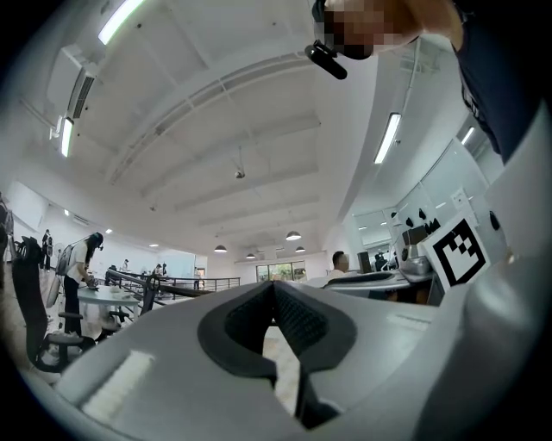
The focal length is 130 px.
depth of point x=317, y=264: 563 centimeters
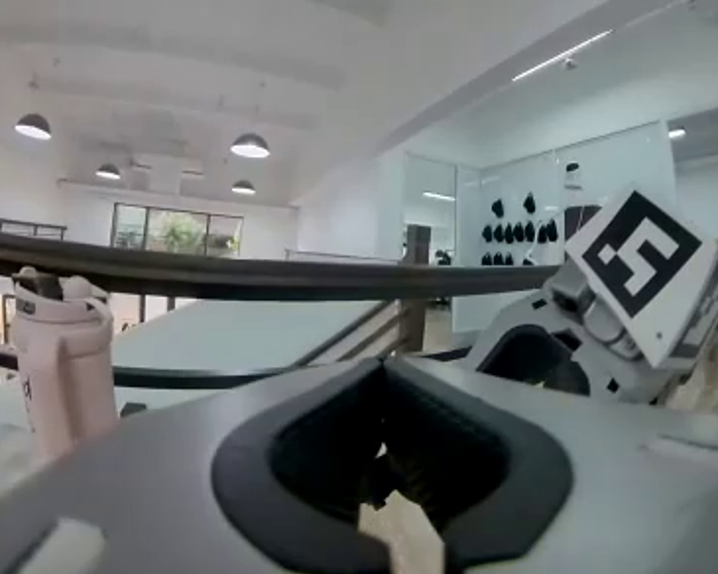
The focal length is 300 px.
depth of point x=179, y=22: 241 centimeters
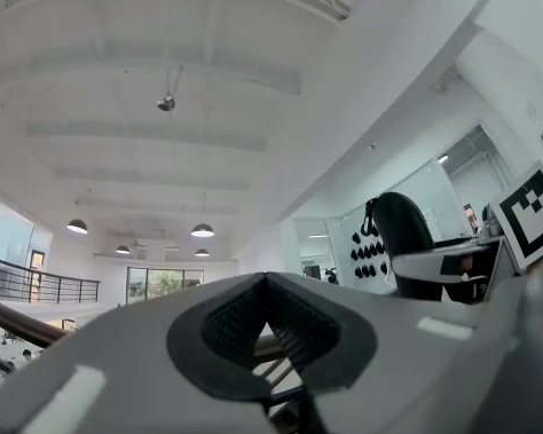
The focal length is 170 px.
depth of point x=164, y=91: 189 centimeters
